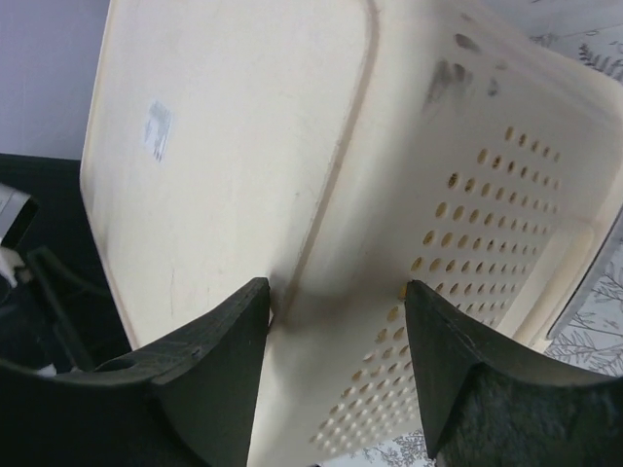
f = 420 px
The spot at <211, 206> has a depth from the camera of 18.9 cm.
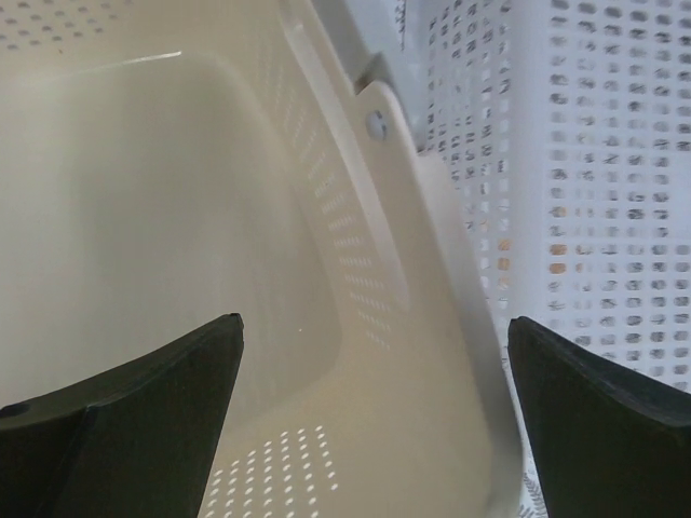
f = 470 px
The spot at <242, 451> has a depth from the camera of 28.9 cm.
